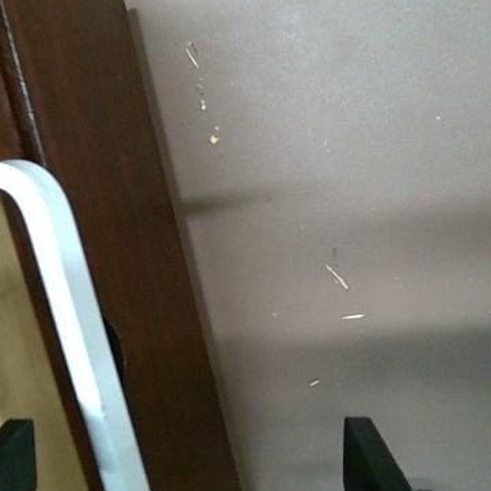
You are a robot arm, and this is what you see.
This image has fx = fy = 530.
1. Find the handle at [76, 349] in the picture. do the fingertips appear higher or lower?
lower
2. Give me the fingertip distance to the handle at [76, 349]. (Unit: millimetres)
44
